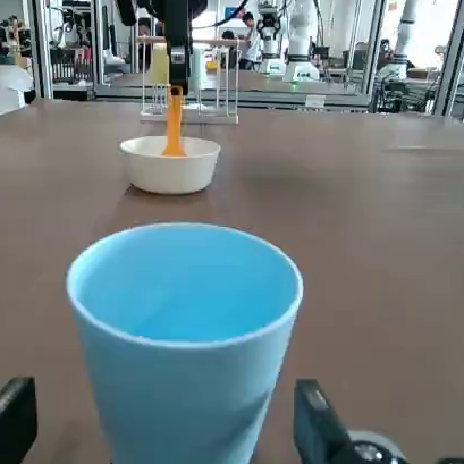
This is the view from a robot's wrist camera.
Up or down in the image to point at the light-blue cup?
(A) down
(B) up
B
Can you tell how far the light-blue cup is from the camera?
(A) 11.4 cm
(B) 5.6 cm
A
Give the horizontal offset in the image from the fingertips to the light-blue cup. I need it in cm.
0.7 cm to the right
